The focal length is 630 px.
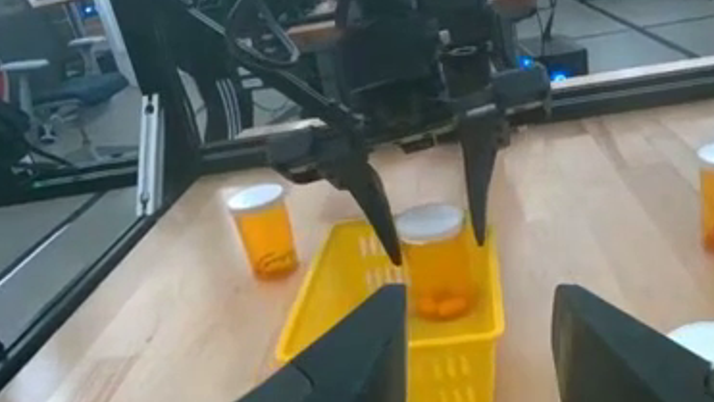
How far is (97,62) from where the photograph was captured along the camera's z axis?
11.976 ft

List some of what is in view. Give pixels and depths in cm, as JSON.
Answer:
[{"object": "pill bottle", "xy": [441, 264], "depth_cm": 38.3}]

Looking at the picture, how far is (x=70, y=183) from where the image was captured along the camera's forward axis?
0.82 metres

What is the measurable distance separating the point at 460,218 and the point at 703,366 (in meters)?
0.32

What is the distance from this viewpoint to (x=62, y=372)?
0.44m

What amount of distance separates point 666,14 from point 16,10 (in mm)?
3621

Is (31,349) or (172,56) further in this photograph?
(172,56)

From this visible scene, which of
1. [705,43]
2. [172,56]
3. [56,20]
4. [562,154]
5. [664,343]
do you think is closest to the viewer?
[664,343]

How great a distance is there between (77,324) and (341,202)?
25.2 centimetres

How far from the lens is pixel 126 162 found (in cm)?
82.8

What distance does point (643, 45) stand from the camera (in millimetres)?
3287

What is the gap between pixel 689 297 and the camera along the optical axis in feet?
1.20

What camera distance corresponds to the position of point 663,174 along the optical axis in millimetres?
533

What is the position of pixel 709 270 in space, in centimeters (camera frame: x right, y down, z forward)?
(23.2, 4.6, 38.7)

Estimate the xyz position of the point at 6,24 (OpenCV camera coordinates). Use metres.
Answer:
(-1.717, -0.874, 3.321)

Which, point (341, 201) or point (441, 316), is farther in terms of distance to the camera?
point (341, 201)

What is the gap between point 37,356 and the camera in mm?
471

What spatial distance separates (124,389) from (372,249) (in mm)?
181
